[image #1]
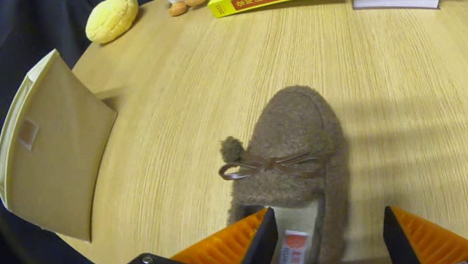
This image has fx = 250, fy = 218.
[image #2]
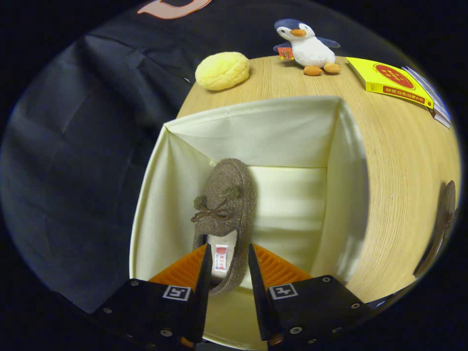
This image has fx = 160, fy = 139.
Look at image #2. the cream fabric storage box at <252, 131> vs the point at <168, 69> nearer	cream fabric storage box at <252, 131>
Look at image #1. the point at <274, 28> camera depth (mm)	368
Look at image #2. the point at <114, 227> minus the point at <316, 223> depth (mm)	352
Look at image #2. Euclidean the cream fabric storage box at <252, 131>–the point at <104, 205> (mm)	716
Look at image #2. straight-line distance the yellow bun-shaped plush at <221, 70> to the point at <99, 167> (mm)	623
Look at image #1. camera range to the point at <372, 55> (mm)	264
